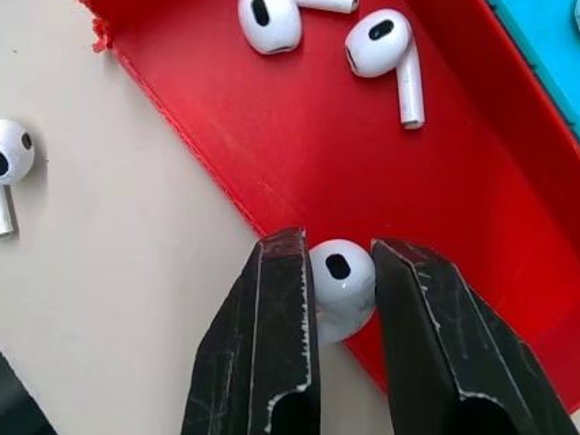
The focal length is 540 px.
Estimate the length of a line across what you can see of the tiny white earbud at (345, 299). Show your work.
Real size ~ 1.9 cm
Opposite edges: (339, 240), (350, 334)
Size in pixels = sqrt((350 - 339)**2 + (334 - 240)**2) = 95 px
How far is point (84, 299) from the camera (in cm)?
14.3
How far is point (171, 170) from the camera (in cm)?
14.2
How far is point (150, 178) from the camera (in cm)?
14.2
